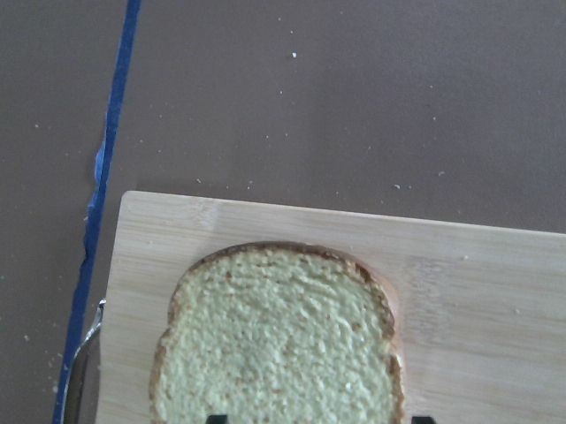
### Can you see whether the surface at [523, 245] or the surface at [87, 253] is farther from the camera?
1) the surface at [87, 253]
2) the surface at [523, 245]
1

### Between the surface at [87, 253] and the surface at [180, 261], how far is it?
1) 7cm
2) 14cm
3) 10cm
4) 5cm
1

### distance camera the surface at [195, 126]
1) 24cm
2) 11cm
1

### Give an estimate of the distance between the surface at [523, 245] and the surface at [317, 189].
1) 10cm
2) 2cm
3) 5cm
1

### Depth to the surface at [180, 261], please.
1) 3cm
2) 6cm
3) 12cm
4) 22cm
4

